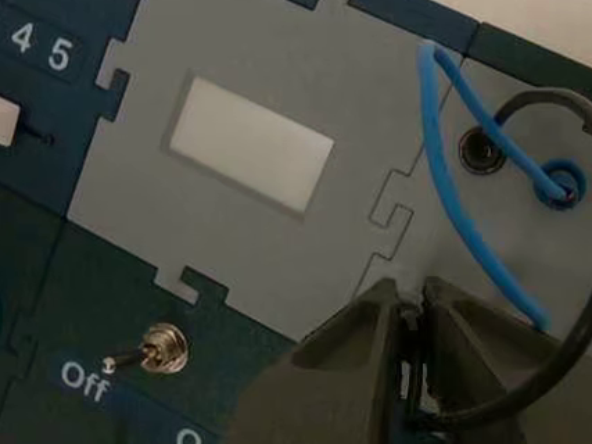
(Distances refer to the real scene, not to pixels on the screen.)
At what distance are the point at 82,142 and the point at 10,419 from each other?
105 mm

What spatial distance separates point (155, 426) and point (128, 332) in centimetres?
3.3

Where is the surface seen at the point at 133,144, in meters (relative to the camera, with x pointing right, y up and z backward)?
(-0.050, 0.025, -0.194)

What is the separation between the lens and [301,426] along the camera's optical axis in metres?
0.074

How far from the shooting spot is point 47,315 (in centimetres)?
21.5

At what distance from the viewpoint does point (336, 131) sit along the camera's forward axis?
0.563 feet

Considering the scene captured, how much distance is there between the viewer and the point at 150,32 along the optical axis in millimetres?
186

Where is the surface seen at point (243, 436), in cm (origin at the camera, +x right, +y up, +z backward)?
(-0.6, -2.6, -7.3)

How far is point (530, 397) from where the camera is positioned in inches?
2.89

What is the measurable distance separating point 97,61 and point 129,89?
0.014 metres

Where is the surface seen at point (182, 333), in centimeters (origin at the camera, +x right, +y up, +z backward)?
(-3.6, -3.6, -19.8)

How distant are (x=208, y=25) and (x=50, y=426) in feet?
0.491

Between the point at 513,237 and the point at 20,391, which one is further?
the point at 20,391

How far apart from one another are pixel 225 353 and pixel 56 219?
2.85 inches

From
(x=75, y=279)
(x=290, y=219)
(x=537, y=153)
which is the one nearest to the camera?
(x=537, y=153)

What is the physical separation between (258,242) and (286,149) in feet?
0.099

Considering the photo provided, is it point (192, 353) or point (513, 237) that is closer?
point (513, 237)

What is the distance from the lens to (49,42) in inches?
7.81

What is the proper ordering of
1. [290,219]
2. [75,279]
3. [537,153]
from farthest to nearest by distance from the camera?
[75,279] > [290,219] > [537,153]

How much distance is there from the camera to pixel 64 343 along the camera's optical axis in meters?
0.214

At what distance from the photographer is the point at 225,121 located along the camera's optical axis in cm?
18.3

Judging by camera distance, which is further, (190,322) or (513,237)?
(190,322)

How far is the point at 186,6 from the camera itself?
0.181m
